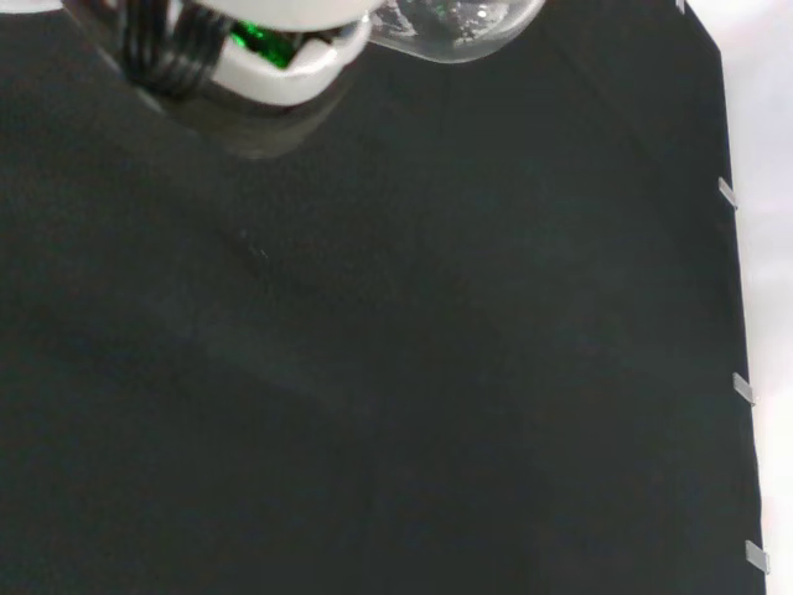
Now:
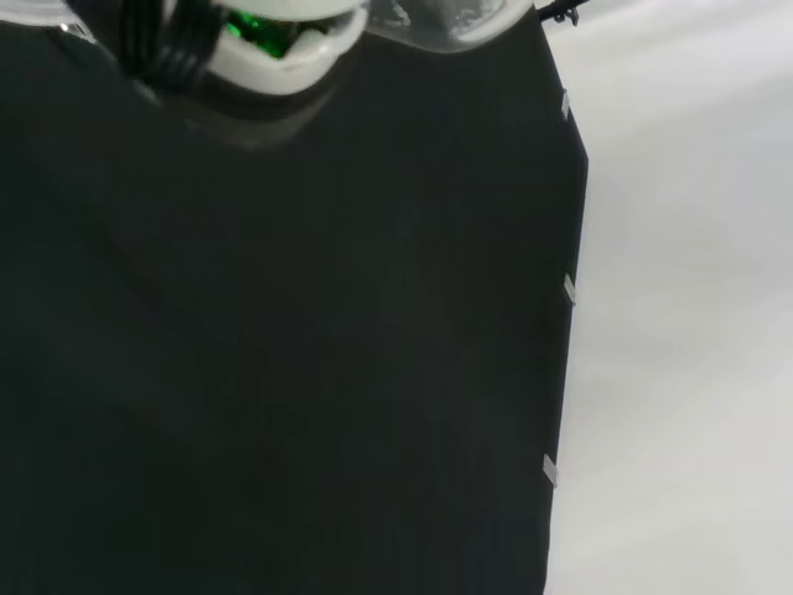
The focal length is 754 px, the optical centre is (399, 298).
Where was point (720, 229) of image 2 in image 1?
out of view
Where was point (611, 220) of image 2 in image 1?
[760, 108]
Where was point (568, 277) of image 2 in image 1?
[722, 180]
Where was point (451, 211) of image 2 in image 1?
[571, 139]
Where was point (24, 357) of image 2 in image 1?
[172, 361]
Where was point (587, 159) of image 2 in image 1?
[718, 50]
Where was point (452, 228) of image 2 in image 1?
[576, 157]
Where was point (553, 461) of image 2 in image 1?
[745, 379]
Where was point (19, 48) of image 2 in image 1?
[104, 79]
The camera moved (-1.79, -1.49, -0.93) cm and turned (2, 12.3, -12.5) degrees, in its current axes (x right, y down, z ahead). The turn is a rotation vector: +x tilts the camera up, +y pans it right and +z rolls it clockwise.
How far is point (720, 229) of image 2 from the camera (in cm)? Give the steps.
In image 1: out of view, so can't triangulate
Depth by eye: about 92.5 cm
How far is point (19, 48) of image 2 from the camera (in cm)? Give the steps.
In image 1: (104, 79)
Lens distortion: small
With the camera's turn undone = (104, 79) rotated by (-2, -12.3, 12.5) degrees = (-37, 2)
Parallax in x = -37 - 19 = -56 px
Pixels from centre = -37 - 399 = -436 px
Depth = (focal length * move right - pixels from centre * move ahead) / parallax = (754 * (-1.79) - (-436) * (-0.93)) / (-56) = (-1349.66 - 405.48) / (-56) = -1755.14 / (-56) = 31.3 cm
